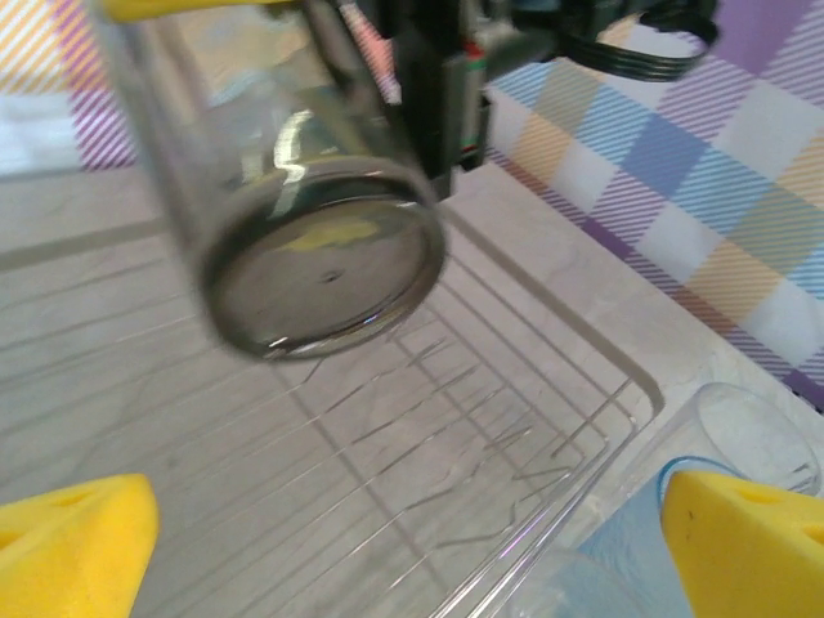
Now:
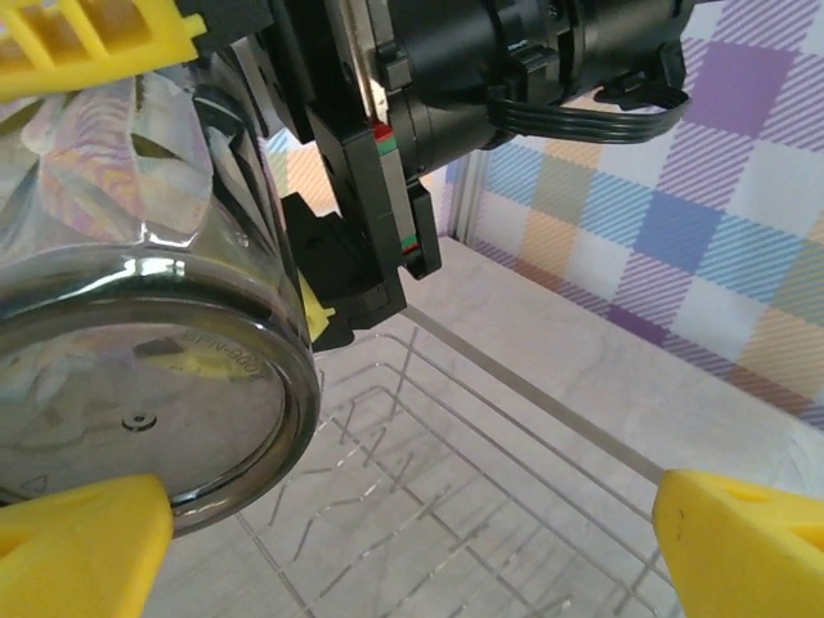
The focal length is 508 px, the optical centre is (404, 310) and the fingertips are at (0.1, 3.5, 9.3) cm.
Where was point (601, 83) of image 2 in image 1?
[648, 7]
